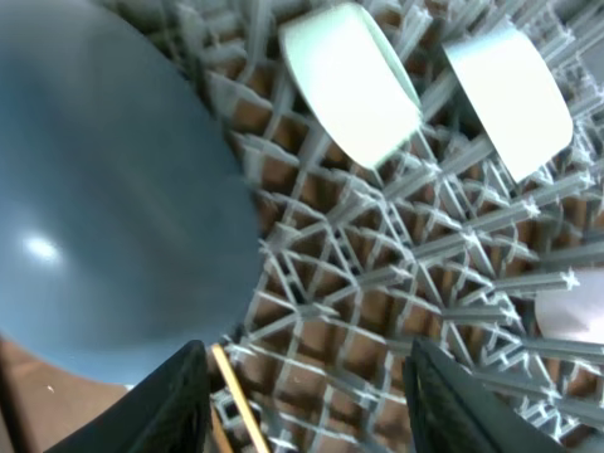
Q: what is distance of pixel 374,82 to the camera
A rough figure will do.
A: 0.25 metres
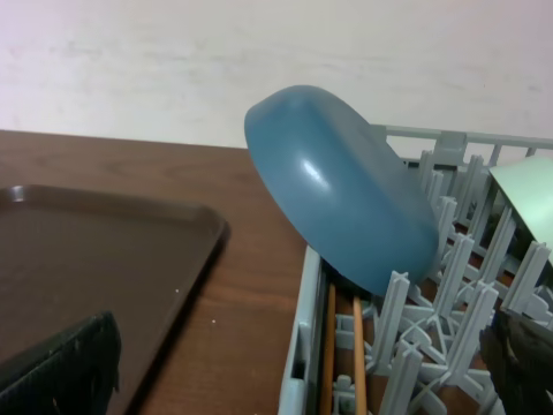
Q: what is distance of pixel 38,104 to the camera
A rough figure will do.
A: 0.63 metres
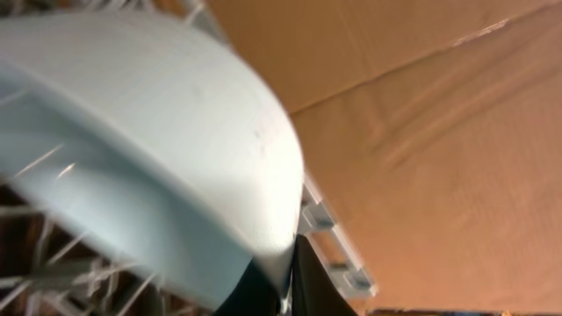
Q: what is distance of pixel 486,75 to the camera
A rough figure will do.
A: 0.24 metres
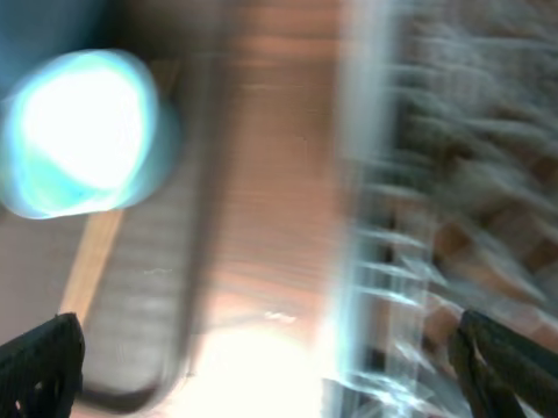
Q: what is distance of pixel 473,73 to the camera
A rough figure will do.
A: 0.25 metres
